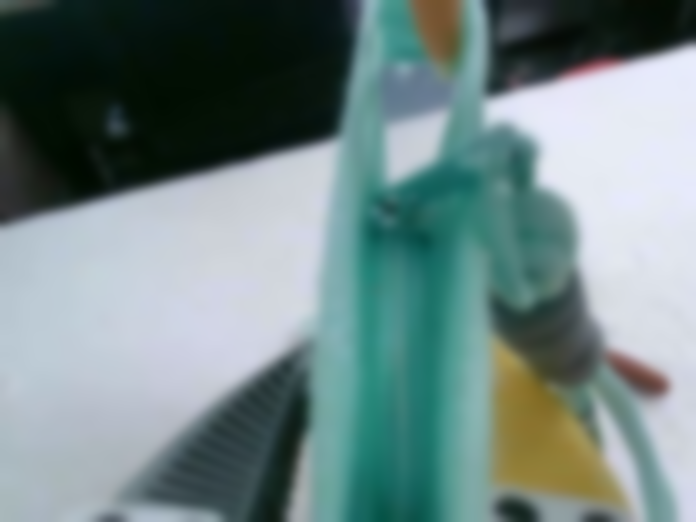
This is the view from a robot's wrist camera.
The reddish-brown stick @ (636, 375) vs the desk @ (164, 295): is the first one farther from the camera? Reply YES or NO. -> NO.
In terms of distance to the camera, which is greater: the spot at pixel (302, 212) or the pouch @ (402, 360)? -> the spot at pixel (302, 212)
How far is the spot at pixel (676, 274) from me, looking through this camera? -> It's about 32.6cm away.
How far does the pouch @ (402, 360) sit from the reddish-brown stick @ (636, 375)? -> Looks like 23.6cm.
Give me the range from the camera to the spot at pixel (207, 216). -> Around 41.9cm.
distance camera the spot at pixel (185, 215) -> Estimated at 42.3cm.
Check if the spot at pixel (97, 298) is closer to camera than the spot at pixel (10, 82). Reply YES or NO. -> YES.
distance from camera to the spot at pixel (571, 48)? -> Close to 204.5cm.
